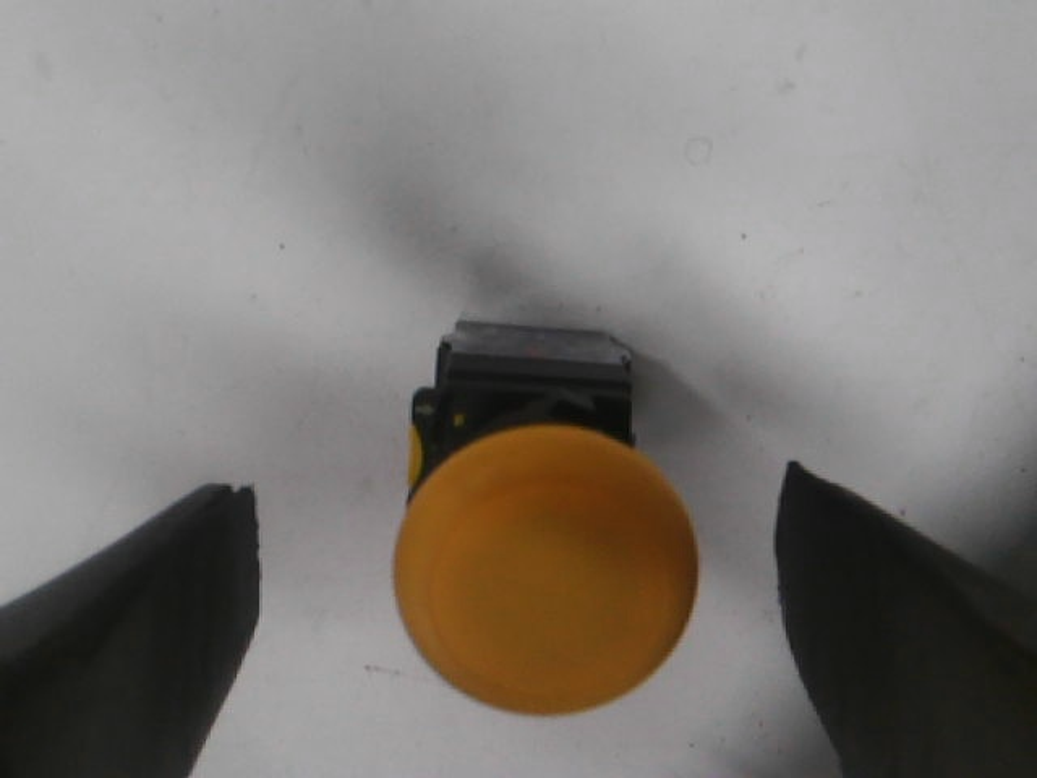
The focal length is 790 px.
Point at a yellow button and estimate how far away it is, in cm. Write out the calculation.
Pixel: (548, 558)
Edges: (396, 568), (697, 568)
Size in the image = 697 - 396 = 301 px
Physical size ≈ 3.8 cm
Distance from the camera = focal length × physical size / size in the image = 790 × 3.8 / 301 = 10.0 cm
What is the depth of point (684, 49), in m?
0.156
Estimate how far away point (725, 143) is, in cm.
16.1
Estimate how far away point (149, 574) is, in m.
0.083
